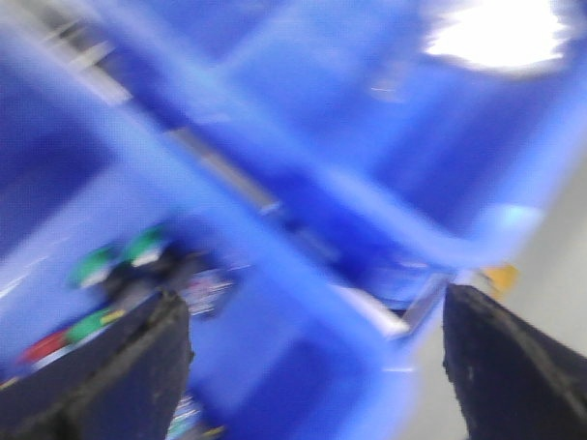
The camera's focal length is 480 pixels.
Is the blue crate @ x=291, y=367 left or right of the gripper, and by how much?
0.4in left
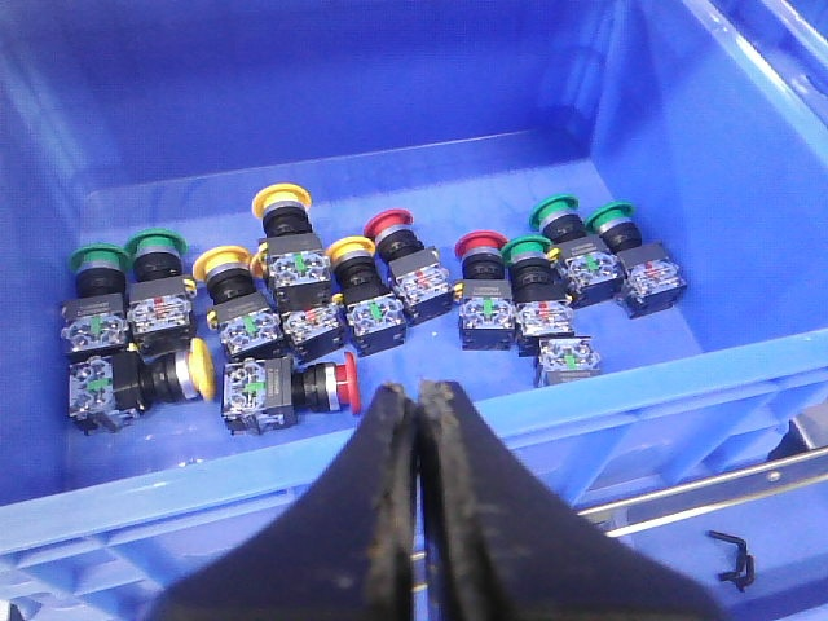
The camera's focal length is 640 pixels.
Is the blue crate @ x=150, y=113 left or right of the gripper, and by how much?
6.8in left
